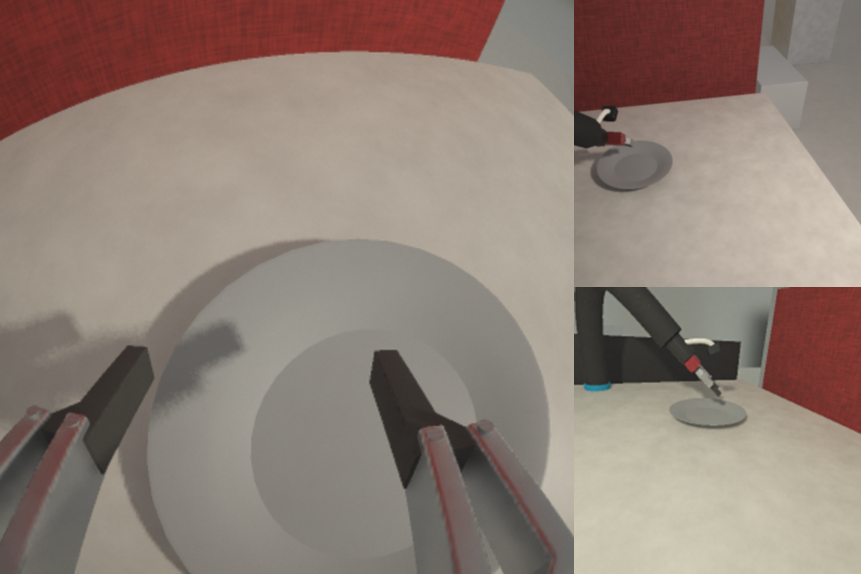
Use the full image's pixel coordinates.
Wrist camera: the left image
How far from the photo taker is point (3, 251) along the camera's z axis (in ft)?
0.61

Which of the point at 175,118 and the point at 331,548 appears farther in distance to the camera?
the point at 175,118

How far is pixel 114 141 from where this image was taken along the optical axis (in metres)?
0.23

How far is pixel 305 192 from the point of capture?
218 millimetres

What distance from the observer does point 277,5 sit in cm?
33.9

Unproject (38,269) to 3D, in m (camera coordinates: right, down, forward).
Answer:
(-0.176, -0.012, 0.183)

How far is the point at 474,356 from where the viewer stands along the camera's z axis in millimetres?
168

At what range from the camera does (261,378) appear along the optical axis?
0.16 metres

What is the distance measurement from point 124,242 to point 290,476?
0.17 m

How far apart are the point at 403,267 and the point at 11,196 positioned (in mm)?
322

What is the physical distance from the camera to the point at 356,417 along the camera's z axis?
157mm

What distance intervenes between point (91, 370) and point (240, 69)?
1.008 ft

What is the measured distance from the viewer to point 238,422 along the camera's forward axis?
0.15 m

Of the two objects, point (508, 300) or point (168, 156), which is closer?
point (508, 300)

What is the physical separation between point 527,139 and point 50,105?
65.1 centimetres

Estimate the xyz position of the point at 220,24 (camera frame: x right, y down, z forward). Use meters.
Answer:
(-0.094, -0.368, 0.345)

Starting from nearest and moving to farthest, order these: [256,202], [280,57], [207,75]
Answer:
[256,202], [207,75], [280,57]
